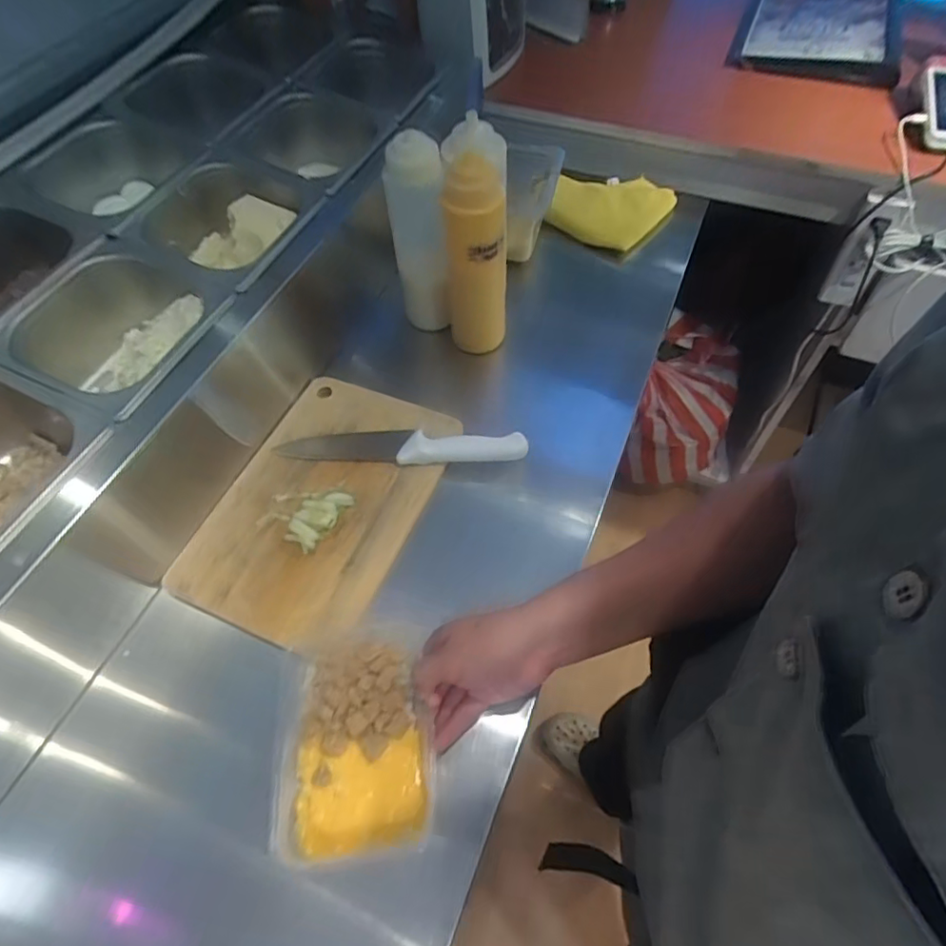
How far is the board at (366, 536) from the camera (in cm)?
61.8
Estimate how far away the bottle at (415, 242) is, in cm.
67.2
